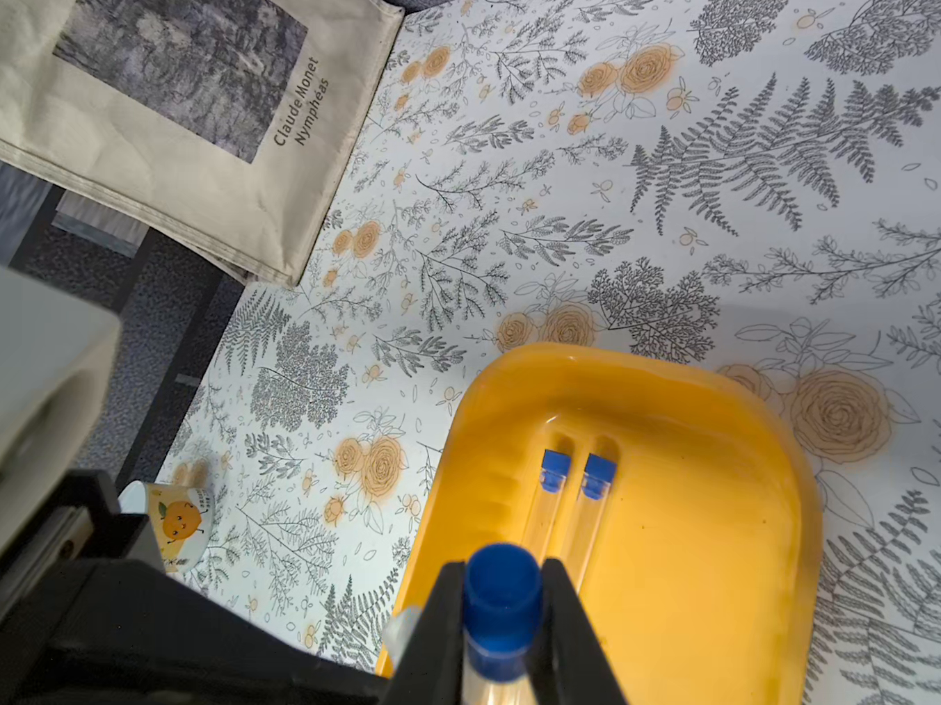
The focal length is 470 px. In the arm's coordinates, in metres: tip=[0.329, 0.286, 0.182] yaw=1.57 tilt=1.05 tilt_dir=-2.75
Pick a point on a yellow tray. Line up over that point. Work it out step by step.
Yellow tray: at (700, 585)
Going straight down, the gripper lands at: (694, 582)
Gap right in the picture ≈ 0.002 m
Gap up in the picture ≈ -0.001 m
Picture right, in the arm's axes = (cos(yaw), sin(yaw)) = (cos(1.57), sin(1.57)) = (0.001, 1.000)
Picture up, in the arm's axes = (-sin(yaw), cos(yaw)) = (-1.000, 0.001)
Move = gap right × picture right + gap up × picture up = 0.002 × (0.001, 1.000) + (-0.001) × (-1.000, 0.001) = (0.001, 0.002) m
New position = tip + move = (0.329, 0.286) + (0.001, 0.002) = (0.330, 0.288) m
Length of the move = √(0.001² + 0.002²) = 0.002 m
Lined up before the move (within 0.02 m)? 0.002 < 0.02, so yes
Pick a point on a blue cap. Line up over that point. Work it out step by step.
Blue cap: at (505, 590)
Going straight down, the gripper lands at: (694, 582)
Gap right in the picture ≈ 0.007 m, after correcting for the viewing angle (in raw pixels, the point is left of the landing spot)
Gap up in the picture ≈ -0.001 m
Picture right, in the arm's axes = (cos(yaw), sin(yaw)) = (cos(1.57), sin(1.57)) = (0.001, 1.000)
Picture up, in the arm's axes = (-sin(yaw), cos(yaw)) = (-1.000, 0.001)
Move = gap right × picture right + gap up × picture up = 0.007 × (0.001, 1.000) + (-0.001) × (-1.000, 0.001) = (0.001, 0.007) m
New position = tip + move = (0.329, 0.286) + (0.001, 0.007) = (0.330, 0.293) m
Length of the move = √(0.001² + 0.007²) = 0.007 m
Lined up before the move (within 0.02 m)? 0.007 < 0.02, so yes
